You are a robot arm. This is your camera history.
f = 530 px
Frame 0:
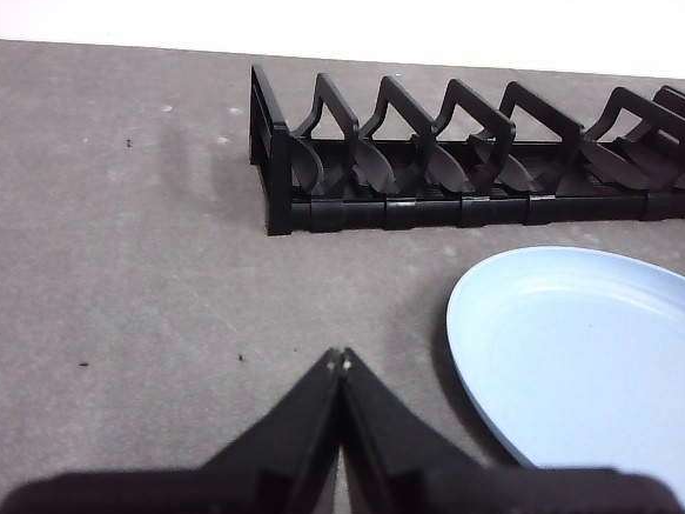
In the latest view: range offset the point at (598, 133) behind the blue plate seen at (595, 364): 22.0 centimetres
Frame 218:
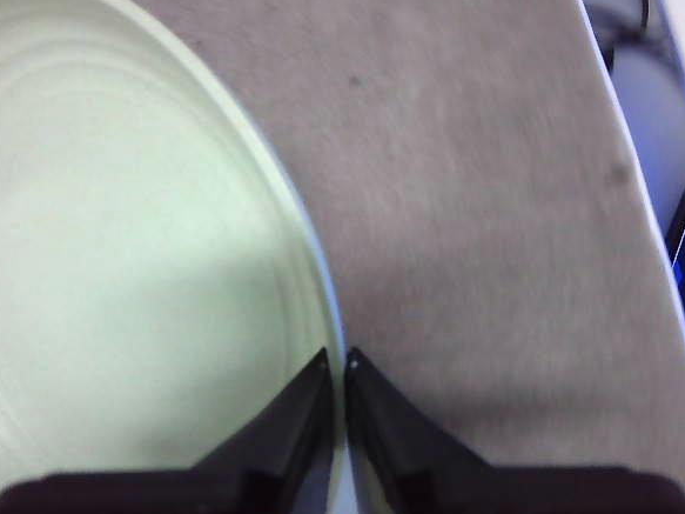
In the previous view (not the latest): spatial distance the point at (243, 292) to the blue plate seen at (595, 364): 19.8 centimetres
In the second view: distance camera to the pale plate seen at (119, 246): 16.2 centimetres
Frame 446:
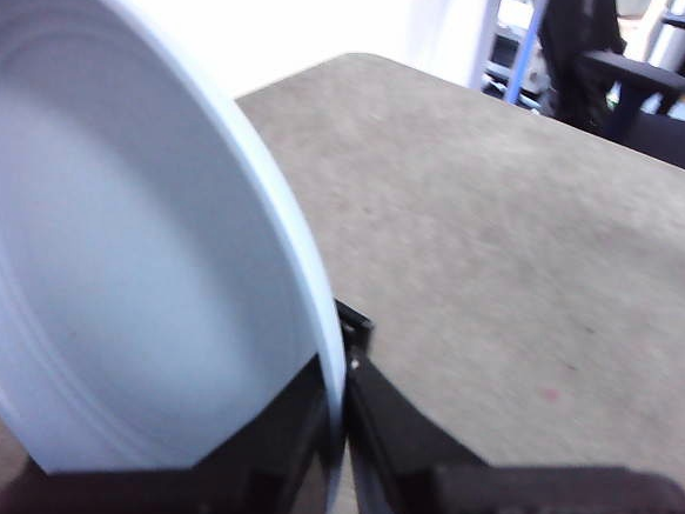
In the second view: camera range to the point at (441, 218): 29.0 centimetres
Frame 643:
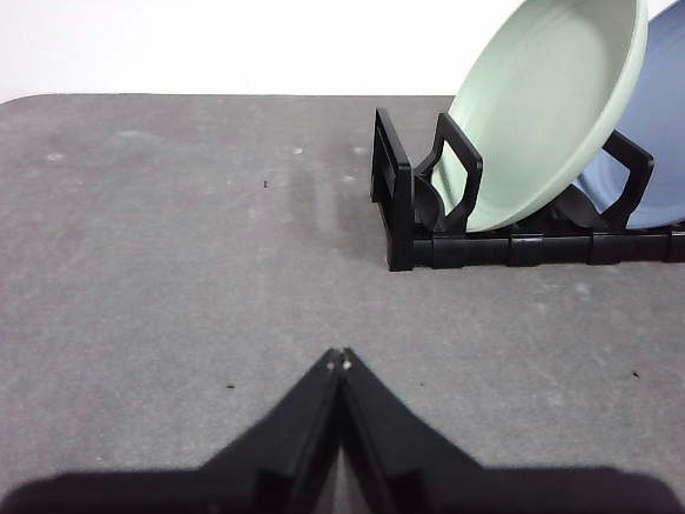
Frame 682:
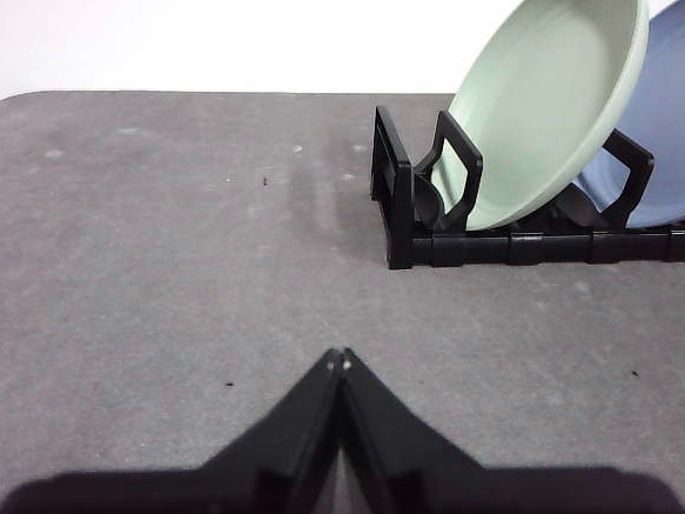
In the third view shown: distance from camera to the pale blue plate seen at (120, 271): 15.9 centimetres
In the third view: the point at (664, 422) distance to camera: 41.5 centimetres
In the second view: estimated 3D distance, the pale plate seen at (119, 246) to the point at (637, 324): 21.5 centimetres
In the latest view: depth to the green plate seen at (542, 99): 38.5 centimetres
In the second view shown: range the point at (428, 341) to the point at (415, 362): 1.3 centimetres
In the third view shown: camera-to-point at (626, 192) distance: 66.7 centimetres
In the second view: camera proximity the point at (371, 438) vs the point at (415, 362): the point at (371, 438)
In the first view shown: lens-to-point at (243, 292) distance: 30.6 centimetres
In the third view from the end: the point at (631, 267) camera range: 55.6 centimetres
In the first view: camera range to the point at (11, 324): 26.3 centimetres
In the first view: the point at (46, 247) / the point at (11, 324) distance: 6.5 centimetres
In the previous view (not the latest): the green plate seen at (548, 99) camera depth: 37.9 centimetres
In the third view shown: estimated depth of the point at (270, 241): 12.6 centimetres
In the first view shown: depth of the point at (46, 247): 31.5 centimetres
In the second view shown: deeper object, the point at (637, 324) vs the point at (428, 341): the point at (428, 341)
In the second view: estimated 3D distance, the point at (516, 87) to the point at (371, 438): 23.9 centimetres
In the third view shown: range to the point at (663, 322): 49.9 centimetres
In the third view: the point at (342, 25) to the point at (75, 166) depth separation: 73.3 centimetres
